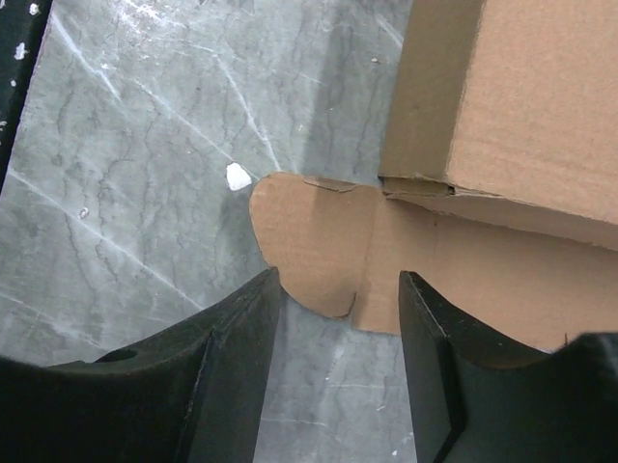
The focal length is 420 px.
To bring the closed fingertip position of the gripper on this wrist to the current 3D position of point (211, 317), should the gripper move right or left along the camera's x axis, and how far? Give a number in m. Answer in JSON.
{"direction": "left", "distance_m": 0.034}

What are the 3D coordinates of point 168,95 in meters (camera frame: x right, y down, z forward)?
(-0.049, -0.048, 0.154)

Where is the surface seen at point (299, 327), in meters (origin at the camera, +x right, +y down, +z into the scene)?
(-0.003, 0.039, 0.173)

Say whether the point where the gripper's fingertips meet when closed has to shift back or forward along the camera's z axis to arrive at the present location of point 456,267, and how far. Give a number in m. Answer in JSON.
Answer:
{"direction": "forward", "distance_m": 0.026}

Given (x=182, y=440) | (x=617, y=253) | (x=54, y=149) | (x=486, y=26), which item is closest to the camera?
(x=182, y=440)

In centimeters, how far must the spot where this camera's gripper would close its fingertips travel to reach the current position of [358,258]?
2.5

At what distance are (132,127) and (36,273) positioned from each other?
0.06 meters

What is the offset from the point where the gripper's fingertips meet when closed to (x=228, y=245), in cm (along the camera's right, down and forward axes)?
(-4.1, -1.3, 1.6)

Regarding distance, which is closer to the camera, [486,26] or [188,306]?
[486,26]

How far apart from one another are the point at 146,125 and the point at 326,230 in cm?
7.5

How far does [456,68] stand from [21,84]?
140 millimetres

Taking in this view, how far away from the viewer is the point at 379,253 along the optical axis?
0.17 meters

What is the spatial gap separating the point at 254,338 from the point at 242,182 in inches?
2.69

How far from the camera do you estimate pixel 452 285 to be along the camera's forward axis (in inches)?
6.94

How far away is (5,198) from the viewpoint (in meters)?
0.15

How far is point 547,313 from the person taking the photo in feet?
0.60

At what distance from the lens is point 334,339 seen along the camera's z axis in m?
0.18

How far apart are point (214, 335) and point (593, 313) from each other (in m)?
0.18

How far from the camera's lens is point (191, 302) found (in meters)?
0.17

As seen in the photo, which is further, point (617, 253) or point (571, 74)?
point (617, 253)

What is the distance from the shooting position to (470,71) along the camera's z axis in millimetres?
101

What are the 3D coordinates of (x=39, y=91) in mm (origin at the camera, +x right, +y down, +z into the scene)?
(-90, -47, 149)

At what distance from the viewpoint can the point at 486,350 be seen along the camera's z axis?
7.4 centimetres

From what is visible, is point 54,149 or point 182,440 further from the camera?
point 54,149

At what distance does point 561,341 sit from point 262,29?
18.9 centimetres

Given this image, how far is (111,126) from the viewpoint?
0.15m

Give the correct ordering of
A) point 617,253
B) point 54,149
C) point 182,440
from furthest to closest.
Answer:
point 617,253 → point 54,149 → point 182,440
